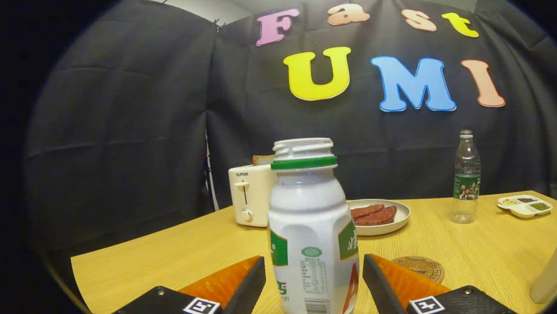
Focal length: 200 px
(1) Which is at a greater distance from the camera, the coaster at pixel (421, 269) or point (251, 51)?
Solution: Point (251, 51).
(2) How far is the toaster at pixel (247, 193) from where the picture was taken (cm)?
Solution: 42.5 cm.
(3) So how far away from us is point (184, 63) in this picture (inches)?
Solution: 29.8 in.
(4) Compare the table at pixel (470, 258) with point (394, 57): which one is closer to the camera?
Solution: The table at pixel (470, 258).
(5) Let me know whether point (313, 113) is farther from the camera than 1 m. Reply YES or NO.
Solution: NO.
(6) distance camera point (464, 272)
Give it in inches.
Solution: 5.0 in.
